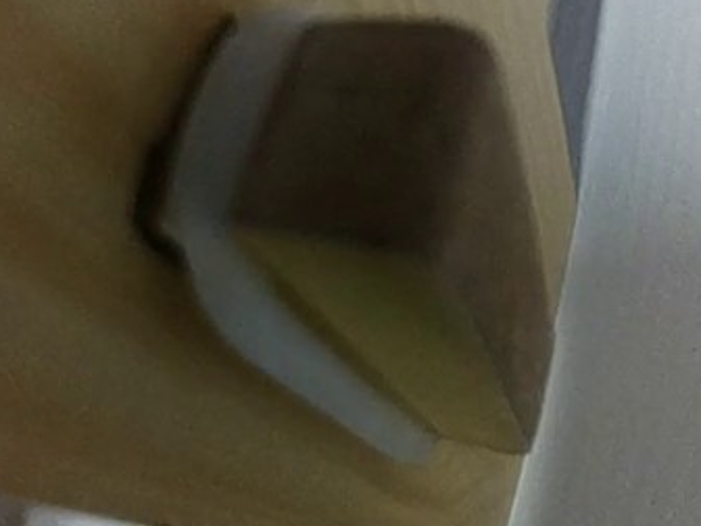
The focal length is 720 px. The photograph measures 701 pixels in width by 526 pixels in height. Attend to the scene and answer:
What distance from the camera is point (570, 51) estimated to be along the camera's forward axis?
13.3 centimetres

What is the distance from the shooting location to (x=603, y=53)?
0.131 metres

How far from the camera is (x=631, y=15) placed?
13.2 cm

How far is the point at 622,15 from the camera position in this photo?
5.23 inches

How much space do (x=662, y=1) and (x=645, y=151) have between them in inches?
1.49

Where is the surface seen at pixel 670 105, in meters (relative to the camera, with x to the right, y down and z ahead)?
(0.059, -0.029, 0.121)

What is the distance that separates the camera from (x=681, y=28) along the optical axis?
0.127 metres

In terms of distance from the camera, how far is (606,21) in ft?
0.438

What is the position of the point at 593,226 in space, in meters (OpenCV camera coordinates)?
(0.041, -0.006, 0.117)

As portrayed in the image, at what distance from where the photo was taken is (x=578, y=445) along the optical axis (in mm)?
103

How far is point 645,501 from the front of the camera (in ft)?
0.315

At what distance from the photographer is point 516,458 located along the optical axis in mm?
101

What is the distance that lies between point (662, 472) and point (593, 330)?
2.5 centimetres

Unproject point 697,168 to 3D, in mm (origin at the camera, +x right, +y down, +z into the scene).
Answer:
(61, -16, 114)
